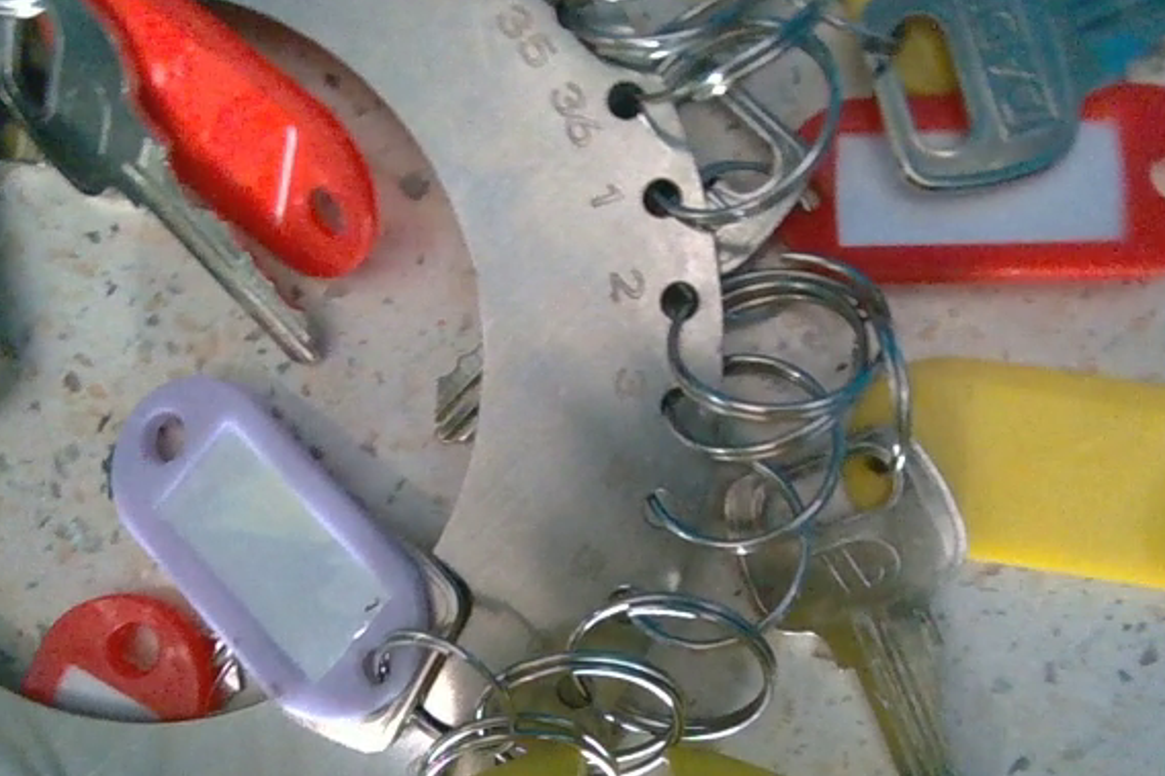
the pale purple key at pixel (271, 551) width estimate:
2cm
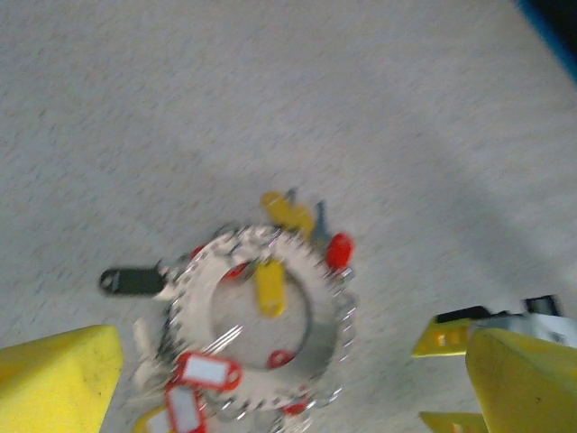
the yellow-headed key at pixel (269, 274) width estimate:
2cm
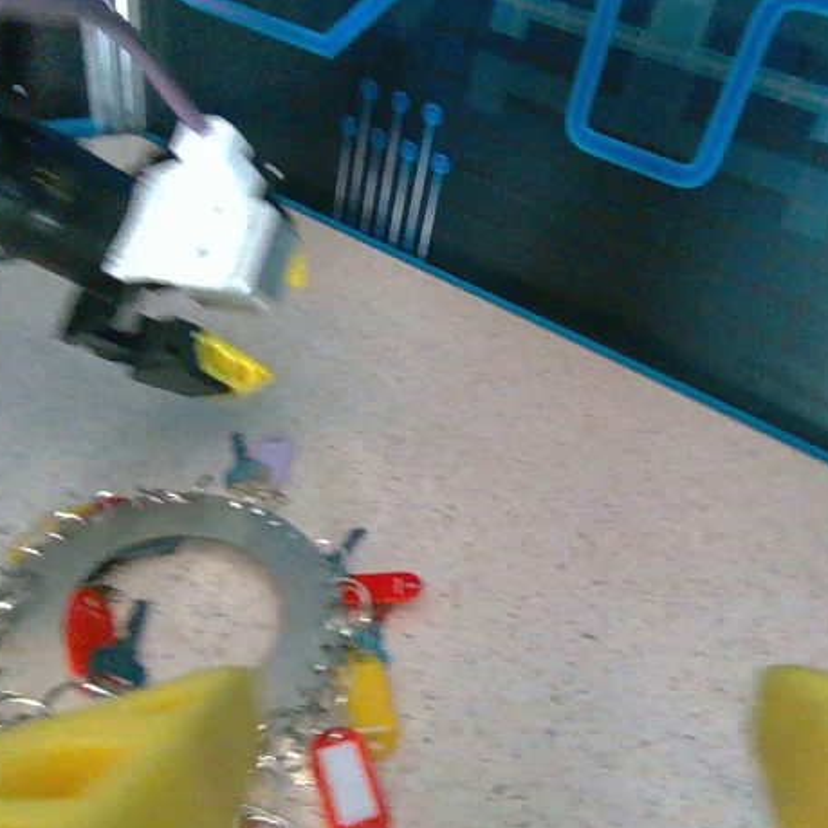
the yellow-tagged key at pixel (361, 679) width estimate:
2cm
